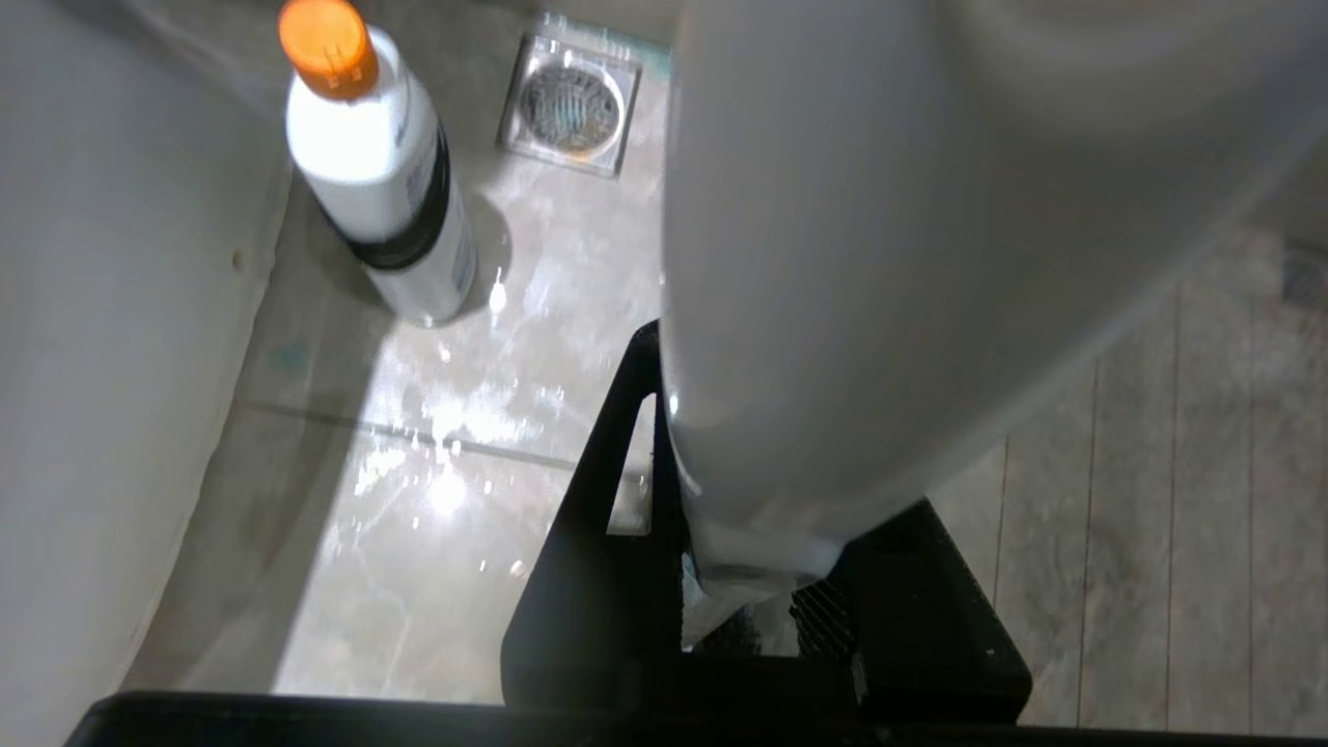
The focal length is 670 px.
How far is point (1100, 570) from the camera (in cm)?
55.2
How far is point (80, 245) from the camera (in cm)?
30.9
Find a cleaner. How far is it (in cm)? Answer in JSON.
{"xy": [366, 138], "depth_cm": 27.3}
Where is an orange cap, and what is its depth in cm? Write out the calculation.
Pixel: (325, 34)
Edges: (290, 60), (367, 33)
Size in pixels = sqrt((367 - 290)^2 + (60 - 33)^2) = 82 px
True size: about 2.9 cm
Distance = focal length * true size / size in pixels = 670 * 2.9 / 82 = 23.7 cm
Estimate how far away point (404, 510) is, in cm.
47.1
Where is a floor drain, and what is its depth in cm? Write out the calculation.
Pixel: (574, 84)
Edges: (510, 90), (628, 120)
Size in pixels = sqrt((628 - 510)^2 + (120 - 90)^2) = 122 px
True size: about 9.8 cm
Distance = focal length * true size / size in pixels = 670 * 9.8 / 122 = 53.8 cm
